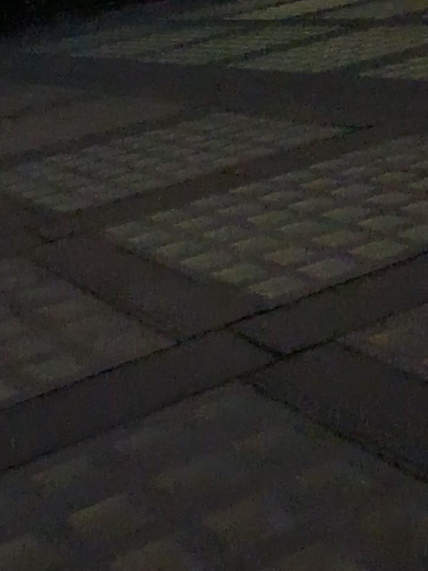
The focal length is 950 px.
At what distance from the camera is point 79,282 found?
4.24m

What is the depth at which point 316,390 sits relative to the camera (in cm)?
305

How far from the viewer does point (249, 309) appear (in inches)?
146

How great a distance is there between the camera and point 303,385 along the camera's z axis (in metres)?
3.09

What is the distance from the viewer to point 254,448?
277cm

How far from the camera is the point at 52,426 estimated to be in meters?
3.03

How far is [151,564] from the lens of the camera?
2293mm

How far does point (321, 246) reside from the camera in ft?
14.1

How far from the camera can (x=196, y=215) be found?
16.2 feet
